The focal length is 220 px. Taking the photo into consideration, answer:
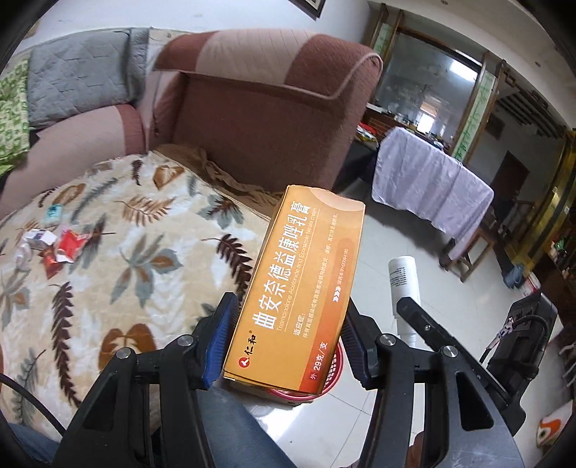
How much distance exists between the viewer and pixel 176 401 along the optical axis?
0.044 metres

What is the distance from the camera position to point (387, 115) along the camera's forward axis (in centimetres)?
230.4

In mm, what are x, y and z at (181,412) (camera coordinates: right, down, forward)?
(-28, 47, 41)

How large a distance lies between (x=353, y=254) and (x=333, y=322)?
0.035m

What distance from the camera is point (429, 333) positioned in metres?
0.142

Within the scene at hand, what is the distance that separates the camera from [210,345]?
0.232 feet

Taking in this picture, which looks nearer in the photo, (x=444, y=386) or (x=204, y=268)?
(x=444, y=386)

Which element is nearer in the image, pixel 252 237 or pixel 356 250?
pixel 356 250

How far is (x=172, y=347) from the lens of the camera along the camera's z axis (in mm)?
66

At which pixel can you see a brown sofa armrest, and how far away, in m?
[266,119], 0.602 m

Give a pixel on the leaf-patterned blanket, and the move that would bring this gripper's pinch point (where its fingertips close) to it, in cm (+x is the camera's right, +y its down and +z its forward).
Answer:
[137, 259], offset (-29.3, 0.5, 23.2)

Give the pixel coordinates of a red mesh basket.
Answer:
(333, 364)

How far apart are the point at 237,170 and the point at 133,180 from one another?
1.156 ft

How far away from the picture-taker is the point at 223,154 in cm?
71.9

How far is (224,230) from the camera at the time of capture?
19.23 inches

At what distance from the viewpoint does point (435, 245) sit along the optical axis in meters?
1.763

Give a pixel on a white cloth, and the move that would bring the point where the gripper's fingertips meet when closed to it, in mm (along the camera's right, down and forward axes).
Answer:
(428,187), offset (1061, -421, 1241)

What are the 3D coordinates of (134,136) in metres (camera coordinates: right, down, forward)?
(-0.623, -0.419, 0.675)

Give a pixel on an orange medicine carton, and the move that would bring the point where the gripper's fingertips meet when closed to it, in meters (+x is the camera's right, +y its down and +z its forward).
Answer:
(302, 288), offset (0.008, -0.013, -0.033)

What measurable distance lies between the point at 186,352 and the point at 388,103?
3.384m

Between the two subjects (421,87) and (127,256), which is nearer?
(127,256)

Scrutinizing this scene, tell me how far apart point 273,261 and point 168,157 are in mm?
836
